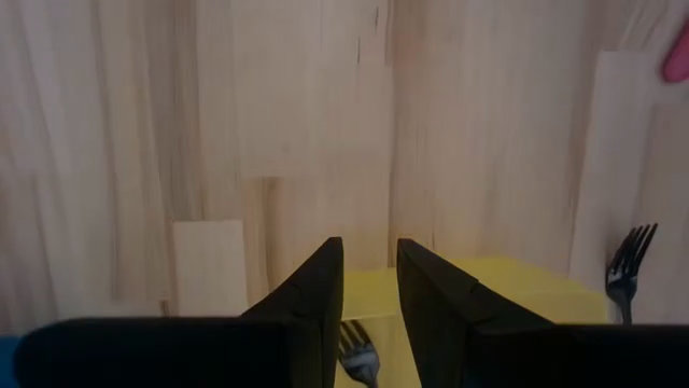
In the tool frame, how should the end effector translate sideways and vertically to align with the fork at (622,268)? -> Right by 0.20 meters and down by 0.08 meters.
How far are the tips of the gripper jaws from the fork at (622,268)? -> About 0.25 meters.
